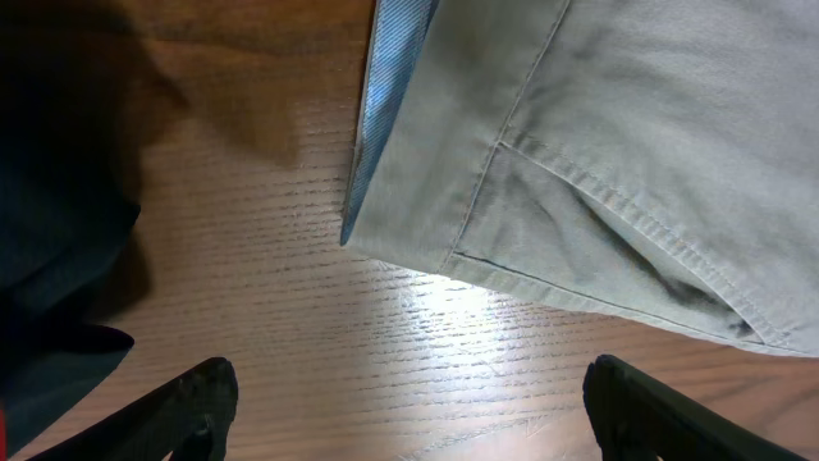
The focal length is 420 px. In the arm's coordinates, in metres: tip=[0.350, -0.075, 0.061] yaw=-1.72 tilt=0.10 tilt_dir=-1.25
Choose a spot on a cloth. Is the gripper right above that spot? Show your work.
Cloth: at (593, 185)
Going straight down, the gripper lands at: (393, 243)
Gap right in the image: about 0.075 m
Gap up in the image: about 0.023 m
Image right, in the arm's axes = (cos(yaw), sin(yaw)) = (cos(-1.72), sin(-1.72)) = (-0.149, -0.989)
Image up, in the arm's axes = (-sin(yaw), cos(yaw)) = (0.989, -0.149)
Move = gap right * image right + gap up * image up = 0.075 * (-0.149, -0.989) + 0.023 * (0.989, -0.149) = (0.012, -0.078) m
Target = tip + move = (0.350, -0.075) + (0.012, -0.078) = (0.362, -0.153) m
Distance to move = sqrt(0.012^2 + (-0.078)^2) = 0.079 m
Lined up (within 0.02 m)? 0.079 >= 0.02, so no
